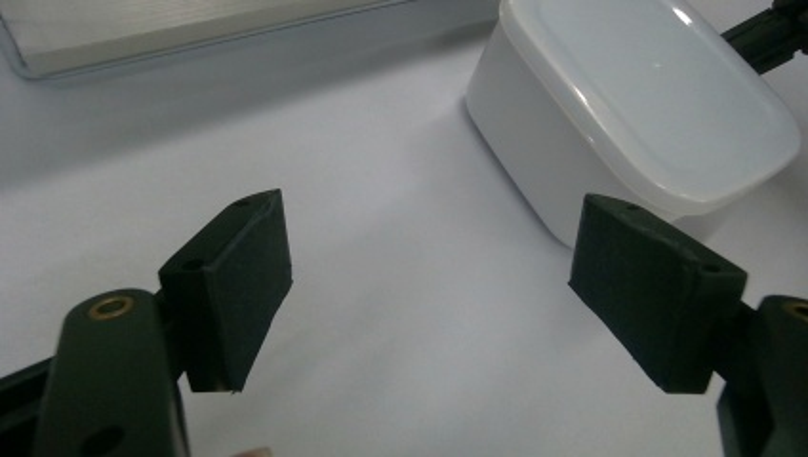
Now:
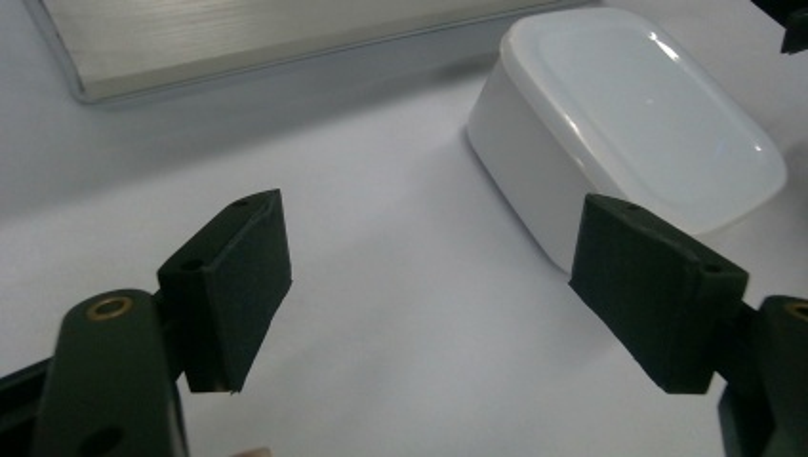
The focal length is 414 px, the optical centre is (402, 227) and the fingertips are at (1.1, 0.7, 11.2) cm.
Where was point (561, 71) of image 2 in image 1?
[564, 34]
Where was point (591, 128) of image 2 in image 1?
[599, 98]
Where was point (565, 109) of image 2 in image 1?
[570, 76]
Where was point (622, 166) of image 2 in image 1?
[632, 139]
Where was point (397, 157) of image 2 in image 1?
[390, 131]
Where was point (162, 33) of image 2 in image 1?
[114, 1]
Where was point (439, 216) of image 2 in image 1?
[437, 194]
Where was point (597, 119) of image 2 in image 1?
[604, 86]
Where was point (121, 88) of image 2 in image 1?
[70, 62]
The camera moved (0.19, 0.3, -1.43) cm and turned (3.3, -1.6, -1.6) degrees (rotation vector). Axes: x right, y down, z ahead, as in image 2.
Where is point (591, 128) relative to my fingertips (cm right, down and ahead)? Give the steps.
In image 1: (599, 98)
Lens distortion: small
Without the rotation = (599, 98) rotated by (-3.3, 1.6, 1.6) degrees = (613, 128)
Parallax in x = 613 - 591 = 22 px
Pixels from centre = 613 - 402 = 211 px
Depth = (focal length × move right - pixels from centre × move ahead) / parallax = (414 × 0.19 - 211 × (-1.43)) / 22 = (78.66 - (-301.73)) / 22 = 380.39 / 22 = 17.3 cm
Right of the camera = (x - centre x) × depth / focal length = (591 - 402) × 17.3 / 414 = 7.9 cm
Down from the camera = (y - centre y) × depth / focal length = (128 - 227) × 17.3 / 414 = -4.1 cm
Offset = (right, down, depth) - fingertips = (7.9, -4.1, 17.3) - (1.1, 0.7, 11.2) = (6.8, -4.8, 6.1) cm
Between the fingers? no
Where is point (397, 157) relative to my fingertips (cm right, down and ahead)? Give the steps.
In image 1: (390, 131)
Lens distortion: small
Without the rotation = (390, 131) rotated by (-3.3, 1.6, 1.6) degrees = (404, 156)
Parallax in x = 404 - 397 = 7 px, too small to triangulate
Estimated depth ≈ 21.4 cm
Right of the camera = (x - centre x) × depth / focal length = (397 - 402) × 21.4 / 414 = -0.3 cm
Down from the camera = (y - centre y) × depth / focal length = (157 - 227) × 21.4 / 414 = -3.6 cm
Offset = (right, down, depth) - fingertips = (-0.3, -3.6, 21.4) - (1.1, 0.7, 11.2) = (-1.4, -4.3, 10.2) cm
Between the fingers? no
